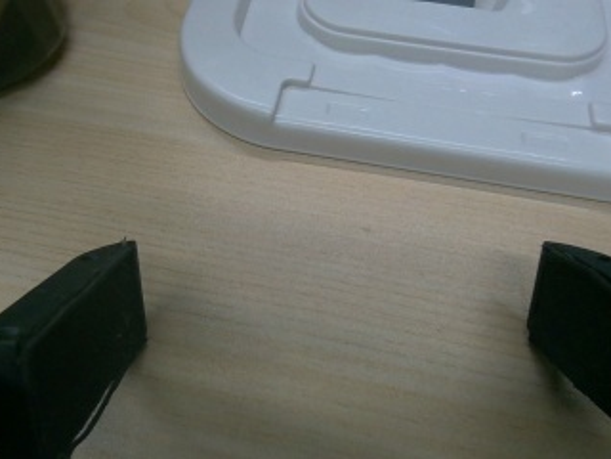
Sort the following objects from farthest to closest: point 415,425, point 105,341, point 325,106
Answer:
point 325,106 → point 415,425 → point 105,341

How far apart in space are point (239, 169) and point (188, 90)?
0.032 m

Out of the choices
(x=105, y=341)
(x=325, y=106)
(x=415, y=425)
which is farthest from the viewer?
(x=325, y=106)

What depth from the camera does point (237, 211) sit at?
0.112 metres

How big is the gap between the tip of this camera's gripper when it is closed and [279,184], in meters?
0.024

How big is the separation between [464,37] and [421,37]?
0.044 feet

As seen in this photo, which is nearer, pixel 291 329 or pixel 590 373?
pixel 590 373

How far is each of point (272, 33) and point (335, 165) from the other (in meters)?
0.051

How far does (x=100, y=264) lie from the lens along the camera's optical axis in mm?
69

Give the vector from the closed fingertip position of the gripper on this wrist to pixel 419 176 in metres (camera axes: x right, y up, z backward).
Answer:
(0.025, 0.021, -0.005)

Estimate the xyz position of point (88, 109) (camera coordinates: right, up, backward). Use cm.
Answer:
(-6.8, 3.7, -12.8)

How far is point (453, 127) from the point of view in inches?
4.45

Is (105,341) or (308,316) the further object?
(308,316)

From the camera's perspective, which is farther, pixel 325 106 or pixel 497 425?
pixel 325 106

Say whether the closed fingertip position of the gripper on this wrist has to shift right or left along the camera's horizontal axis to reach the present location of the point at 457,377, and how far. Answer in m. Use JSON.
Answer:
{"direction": "right", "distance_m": 0.027}

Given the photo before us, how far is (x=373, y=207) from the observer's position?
11.3cm

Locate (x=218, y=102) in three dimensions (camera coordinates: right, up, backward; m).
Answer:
(-0.025, 0.036, -0.117)

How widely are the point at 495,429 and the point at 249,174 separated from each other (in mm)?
86

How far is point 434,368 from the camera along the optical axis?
0.094 m

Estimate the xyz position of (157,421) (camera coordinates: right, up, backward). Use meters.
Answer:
(-0.031, -0.041, -0.087)

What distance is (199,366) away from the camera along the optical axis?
9.3 centimetres

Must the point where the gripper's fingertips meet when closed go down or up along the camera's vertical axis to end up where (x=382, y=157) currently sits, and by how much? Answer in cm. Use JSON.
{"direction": "up", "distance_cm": 2.6}

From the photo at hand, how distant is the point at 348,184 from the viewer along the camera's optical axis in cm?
11.6

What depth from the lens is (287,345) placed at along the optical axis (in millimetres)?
95

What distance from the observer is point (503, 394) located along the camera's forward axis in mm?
91

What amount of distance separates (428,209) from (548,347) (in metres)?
0.044
